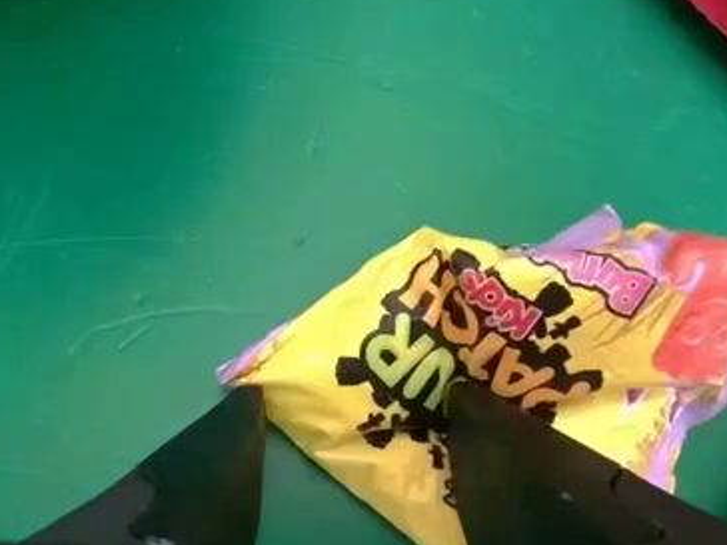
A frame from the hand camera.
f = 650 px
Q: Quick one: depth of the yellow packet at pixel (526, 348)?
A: 10.5 centimeters.
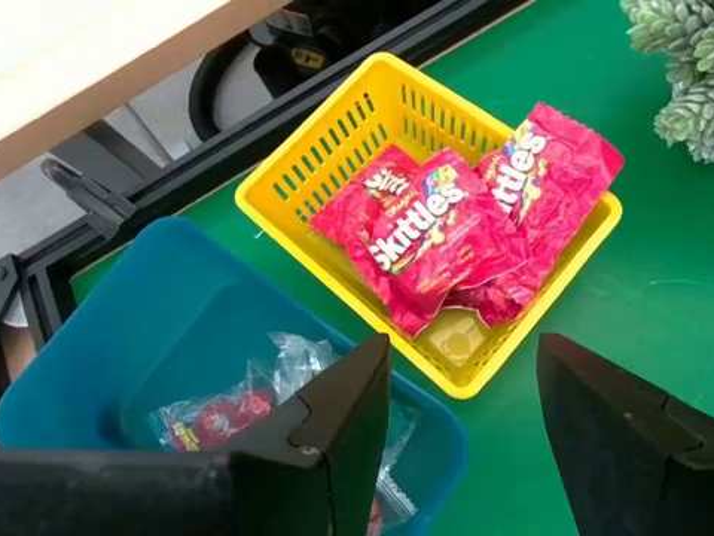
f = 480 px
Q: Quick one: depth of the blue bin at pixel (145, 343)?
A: 28.0 centimeters.
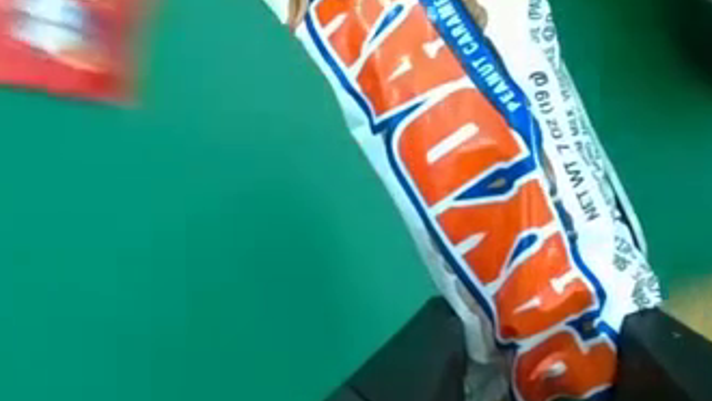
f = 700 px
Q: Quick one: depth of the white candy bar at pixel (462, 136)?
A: 9.6 centimeters.
